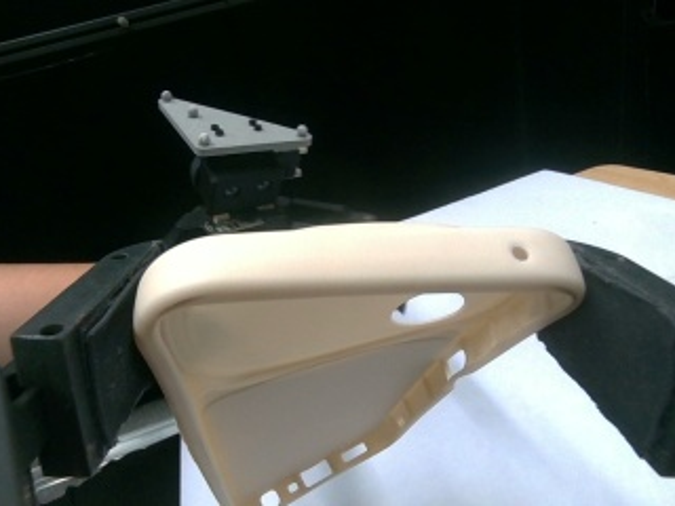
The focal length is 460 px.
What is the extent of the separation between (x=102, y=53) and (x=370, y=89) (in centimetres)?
61.1

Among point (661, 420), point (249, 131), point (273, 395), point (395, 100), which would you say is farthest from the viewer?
point (395, 100)

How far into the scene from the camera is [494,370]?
12.00 inches

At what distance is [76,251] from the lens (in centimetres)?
100.9

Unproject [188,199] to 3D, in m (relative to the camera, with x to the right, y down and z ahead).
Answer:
(-0.352, -0.127, 1.071)

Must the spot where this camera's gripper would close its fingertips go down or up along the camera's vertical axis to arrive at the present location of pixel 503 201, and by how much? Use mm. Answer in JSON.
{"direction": "up", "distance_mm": 69}

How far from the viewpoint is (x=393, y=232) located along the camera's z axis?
0.079 metres

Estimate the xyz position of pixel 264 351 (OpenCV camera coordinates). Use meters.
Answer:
(-0.014, 0.019, 0.089)

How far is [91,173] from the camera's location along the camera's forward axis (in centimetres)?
96.8

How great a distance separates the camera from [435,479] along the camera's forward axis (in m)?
0.241

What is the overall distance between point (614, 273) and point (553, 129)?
1491 millimetres

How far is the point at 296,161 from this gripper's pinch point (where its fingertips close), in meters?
0.161

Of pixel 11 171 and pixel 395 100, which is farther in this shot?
pixel 395 100

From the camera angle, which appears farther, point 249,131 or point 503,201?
point 503,201

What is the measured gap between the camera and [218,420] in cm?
9.5

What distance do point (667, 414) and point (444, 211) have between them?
1.682ft

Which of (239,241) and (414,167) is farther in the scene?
(414,167)

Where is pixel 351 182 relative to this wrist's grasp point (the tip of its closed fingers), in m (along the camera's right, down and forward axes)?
(0.031, -0.192, 1.096)

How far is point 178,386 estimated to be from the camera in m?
0.083

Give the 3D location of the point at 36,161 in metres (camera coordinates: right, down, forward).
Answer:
(-0.628, -0.192, 0.927)

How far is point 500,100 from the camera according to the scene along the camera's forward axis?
51.62 inches

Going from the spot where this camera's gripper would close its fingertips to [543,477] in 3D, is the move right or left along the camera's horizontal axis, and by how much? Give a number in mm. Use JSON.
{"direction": "right", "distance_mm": 97}

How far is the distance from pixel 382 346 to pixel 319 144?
108.2 centimetres

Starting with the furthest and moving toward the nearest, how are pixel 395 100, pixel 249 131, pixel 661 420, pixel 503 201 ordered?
pixel 395 100 → pixel 503 201 → pixel 249 131 → pixel 661 420

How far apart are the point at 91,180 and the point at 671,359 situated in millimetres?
1088

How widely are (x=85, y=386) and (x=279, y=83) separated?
108.1 centimetres

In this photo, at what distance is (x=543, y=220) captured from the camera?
48.9cm
